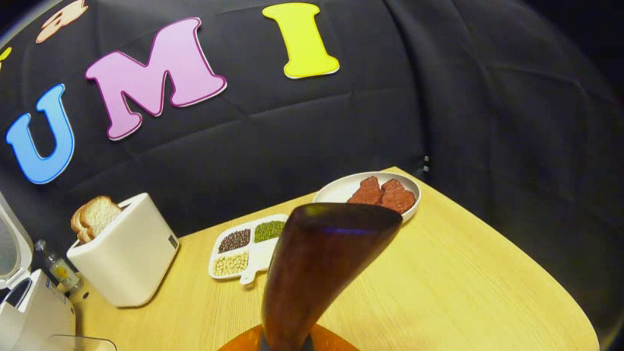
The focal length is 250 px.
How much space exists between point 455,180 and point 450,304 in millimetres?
642

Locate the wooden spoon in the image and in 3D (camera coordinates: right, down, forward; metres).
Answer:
(313,271), at (0.001, 0.032, 0.067)

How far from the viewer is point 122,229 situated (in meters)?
0.319

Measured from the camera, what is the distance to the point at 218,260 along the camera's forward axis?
0.383 metres

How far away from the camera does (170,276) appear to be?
1.247 ft

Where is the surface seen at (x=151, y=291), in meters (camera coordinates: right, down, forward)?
(-0.289, 0.226, 0.321)

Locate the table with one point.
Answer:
(480, 302)

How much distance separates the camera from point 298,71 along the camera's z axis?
62.2cm

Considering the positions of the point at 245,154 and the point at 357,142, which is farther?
the point at 357,142

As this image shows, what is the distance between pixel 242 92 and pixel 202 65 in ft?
0.477

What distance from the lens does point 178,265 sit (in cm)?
41.2

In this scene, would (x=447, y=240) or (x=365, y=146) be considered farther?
(x=365, y=146)

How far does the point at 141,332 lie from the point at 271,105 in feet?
2.116

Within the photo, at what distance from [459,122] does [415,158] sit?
0.226m

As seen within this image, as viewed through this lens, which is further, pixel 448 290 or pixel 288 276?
pixel 448 290

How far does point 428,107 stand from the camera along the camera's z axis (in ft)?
2.399

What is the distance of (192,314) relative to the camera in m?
0.272

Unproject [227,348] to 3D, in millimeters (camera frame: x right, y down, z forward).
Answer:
(-39, 92, 83)

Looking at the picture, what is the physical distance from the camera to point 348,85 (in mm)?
672
